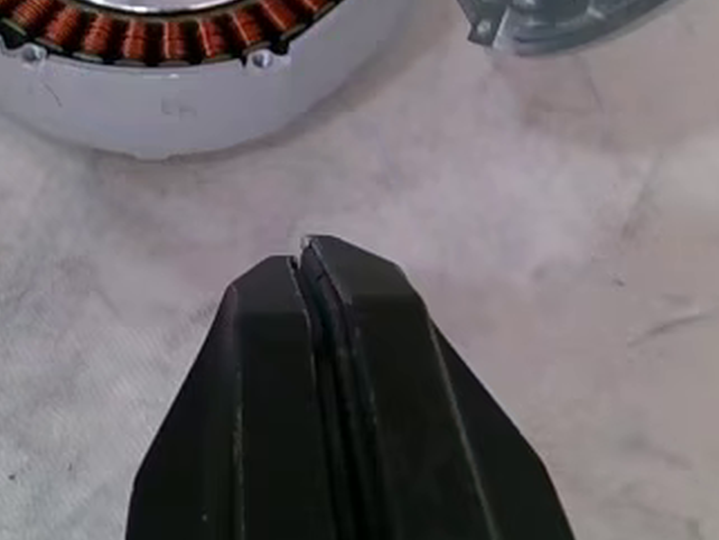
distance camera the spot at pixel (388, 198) 6.0 inches
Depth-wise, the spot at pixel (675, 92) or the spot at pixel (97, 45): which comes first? the spot at pixel (97, 45)
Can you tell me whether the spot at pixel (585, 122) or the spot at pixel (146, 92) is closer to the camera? the spot at pixel (146, 92)
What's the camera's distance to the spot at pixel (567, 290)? 5.9 inches
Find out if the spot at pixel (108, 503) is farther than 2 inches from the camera yes
